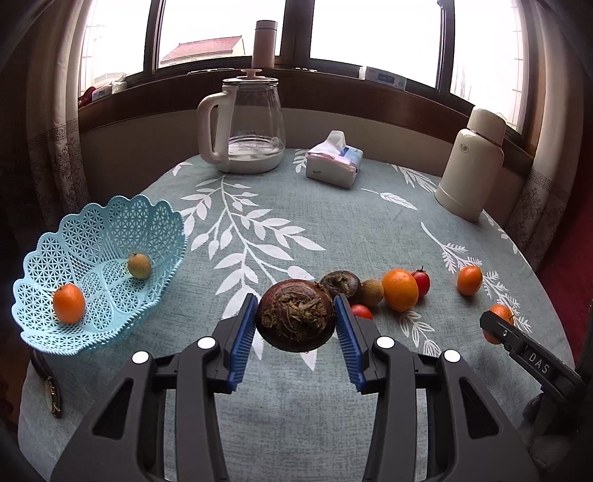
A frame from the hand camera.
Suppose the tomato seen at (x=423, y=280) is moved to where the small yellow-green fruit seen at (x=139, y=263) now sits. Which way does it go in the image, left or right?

left

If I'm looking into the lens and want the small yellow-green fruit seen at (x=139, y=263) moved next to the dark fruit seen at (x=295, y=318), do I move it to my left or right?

left

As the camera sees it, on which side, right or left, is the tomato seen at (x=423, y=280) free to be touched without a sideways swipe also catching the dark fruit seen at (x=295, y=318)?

right

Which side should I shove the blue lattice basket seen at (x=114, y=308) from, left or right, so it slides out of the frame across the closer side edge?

right

